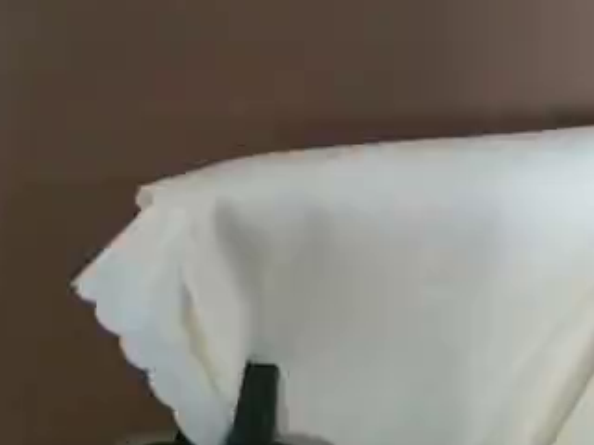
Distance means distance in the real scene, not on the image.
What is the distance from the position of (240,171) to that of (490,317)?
82 millimetres

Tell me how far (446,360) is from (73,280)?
0.099 meters

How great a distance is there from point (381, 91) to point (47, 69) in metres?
0.081

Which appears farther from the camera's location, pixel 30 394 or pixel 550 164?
pixel 550 164

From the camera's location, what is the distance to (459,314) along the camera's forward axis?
19.4 cm

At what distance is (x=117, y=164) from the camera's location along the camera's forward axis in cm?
16.1

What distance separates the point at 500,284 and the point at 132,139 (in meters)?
0.105

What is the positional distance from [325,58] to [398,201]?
0.040m

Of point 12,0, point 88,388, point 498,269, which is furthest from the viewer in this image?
point 498,269

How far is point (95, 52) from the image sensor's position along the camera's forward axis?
0.154 m

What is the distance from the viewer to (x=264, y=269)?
6.70 inches

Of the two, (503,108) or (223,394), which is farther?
(503,108)

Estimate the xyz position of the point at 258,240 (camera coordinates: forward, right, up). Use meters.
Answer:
(0.168, -0.009, -0.004)

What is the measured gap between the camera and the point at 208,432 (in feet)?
0.413

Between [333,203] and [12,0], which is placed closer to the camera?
[12,0]

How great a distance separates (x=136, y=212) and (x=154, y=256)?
1.4cm

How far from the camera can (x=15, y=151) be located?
15.2cm

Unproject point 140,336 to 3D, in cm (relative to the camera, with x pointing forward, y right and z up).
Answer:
(15.6, -3.4, -2.4)

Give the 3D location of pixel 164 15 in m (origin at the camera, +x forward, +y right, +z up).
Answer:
(0.158, -0.030, 0.047)

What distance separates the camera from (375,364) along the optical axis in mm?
188

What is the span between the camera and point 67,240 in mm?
160

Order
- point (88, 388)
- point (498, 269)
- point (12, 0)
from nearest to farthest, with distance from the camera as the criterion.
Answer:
point (12, 0)
point (88, 388)
point (498, 269)

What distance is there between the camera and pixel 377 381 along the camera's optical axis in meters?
0.189
